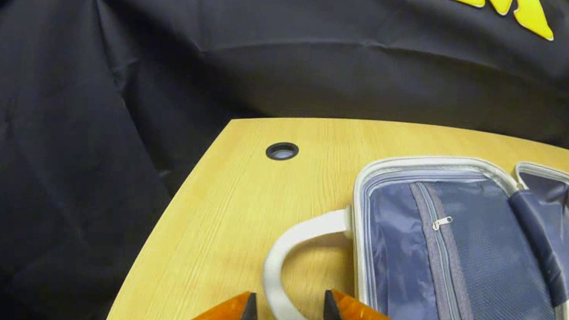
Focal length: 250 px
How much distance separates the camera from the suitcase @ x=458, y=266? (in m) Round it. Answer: 0.14m
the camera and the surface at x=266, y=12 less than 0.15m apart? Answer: no
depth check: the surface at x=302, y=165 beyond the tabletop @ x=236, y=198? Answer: yes
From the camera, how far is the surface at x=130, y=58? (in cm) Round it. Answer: 39cm
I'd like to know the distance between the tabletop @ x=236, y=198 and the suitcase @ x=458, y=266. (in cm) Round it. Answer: 25cm
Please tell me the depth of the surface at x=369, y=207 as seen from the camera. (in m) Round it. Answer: 0.20m
